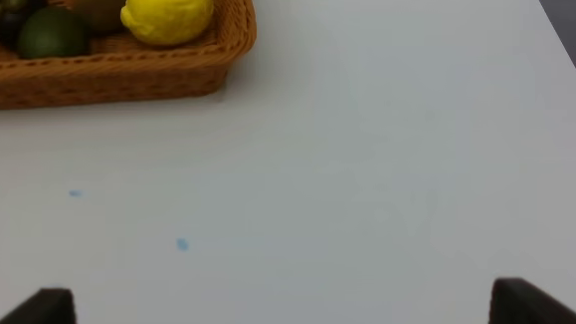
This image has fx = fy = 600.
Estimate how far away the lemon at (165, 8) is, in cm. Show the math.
True size: about 8.2 cm
Opposite edges: (122, 8), (212, 8)
Apparent size = 212 - 122 = 90 px
Distance = focal length * true size / apparent size = 600 * 8.2 / 90 = 54.7 cm
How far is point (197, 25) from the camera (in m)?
0.566
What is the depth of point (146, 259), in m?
0.436
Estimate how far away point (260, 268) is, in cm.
43.0
